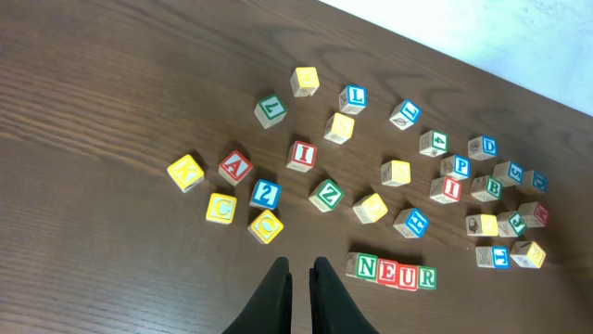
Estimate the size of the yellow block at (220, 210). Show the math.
Actual size ≈ 3.1 cm
Edges: (218, 222), (224, 195)
Apparent size = √((224 − 218)² + (222 − 195)²) = 28 px
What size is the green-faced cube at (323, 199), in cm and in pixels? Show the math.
Actual size ≈ 3.6 cm
Edges: (317, 206), (336, 187)
Apparent size = √((336 − 317)² + (206 − 187)²) = 27 px
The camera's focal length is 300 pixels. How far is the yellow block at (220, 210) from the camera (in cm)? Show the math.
Distance from the camera = focal length × actual size ÷ apparent size = 300 × 3.1 ÷ 28 = 33.2 cm
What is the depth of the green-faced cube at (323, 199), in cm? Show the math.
Distance from the camera = focal length × actual size ÷ apparent size = 300 × 3.6 ÷ 27 = 40.0 cm
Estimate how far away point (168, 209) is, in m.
0.356
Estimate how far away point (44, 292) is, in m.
0.303
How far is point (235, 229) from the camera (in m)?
0.373
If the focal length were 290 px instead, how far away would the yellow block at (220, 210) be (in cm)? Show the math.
Distance from the camera = focal length × actual size ÷ apparent size = 290 × 3.1 ÷ 28 = 32.1 cm
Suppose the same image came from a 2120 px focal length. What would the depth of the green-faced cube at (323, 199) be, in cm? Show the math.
Distance from the camera = focal length × actual size ÷ apparent size = 2120 × 3.6 ÷ 27 = 282.7 cm
